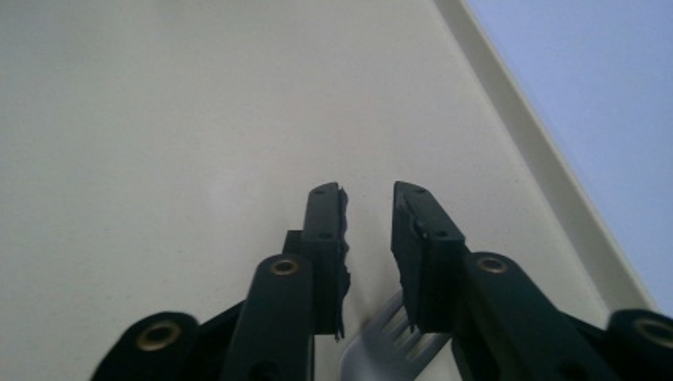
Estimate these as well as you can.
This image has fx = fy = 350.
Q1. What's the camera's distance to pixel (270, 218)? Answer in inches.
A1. 5.7

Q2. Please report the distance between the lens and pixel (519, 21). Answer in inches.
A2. 8.0

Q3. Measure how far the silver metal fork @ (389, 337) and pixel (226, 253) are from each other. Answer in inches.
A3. 2.8

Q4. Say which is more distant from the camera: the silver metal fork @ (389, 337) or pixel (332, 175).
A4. pixel (332, 175)

